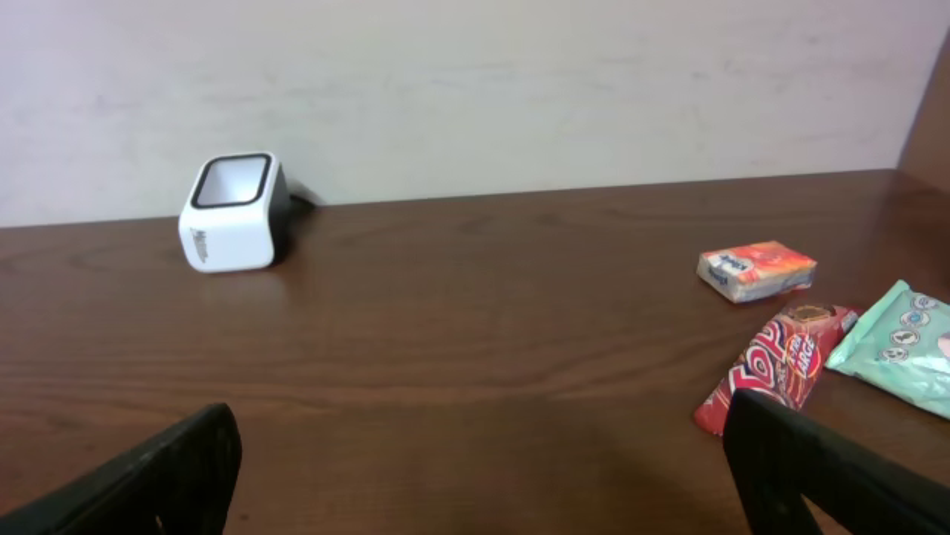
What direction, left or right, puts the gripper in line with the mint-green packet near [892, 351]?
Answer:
Pretty sure it's right.
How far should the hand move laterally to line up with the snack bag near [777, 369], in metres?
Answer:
0.194 m right, more or less.
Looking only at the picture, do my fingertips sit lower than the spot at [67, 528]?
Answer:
No.
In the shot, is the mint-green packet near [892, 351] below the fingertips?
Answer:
No.
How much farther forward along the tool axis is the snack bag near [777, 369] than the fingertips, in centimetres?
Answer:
Still 18.0 cm.
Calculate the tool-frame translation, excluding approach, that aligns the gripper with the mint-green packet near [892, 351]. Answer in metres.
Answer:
Move the gripper 0.266 m right and 0.103 m down.
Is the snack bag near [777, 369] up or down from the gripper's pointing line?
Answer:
For pointing at the snack bag near [777, 369], the required vertical shift in the gripper's own frame is down.
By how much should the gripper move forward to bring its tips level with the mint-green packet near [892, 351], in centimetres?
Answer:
Around 18.2 cm to go.
